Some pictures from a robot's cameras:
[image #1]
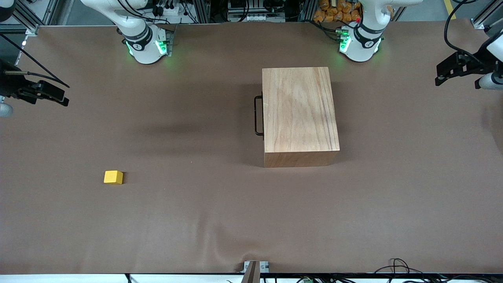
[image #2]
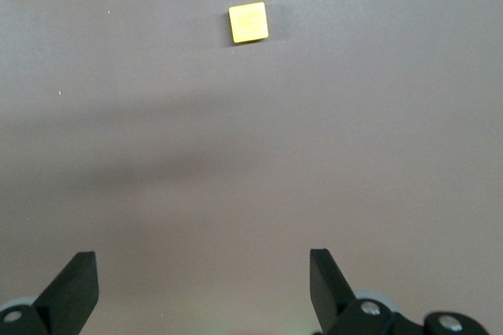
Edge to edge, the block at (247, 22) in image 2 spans 56 mm.
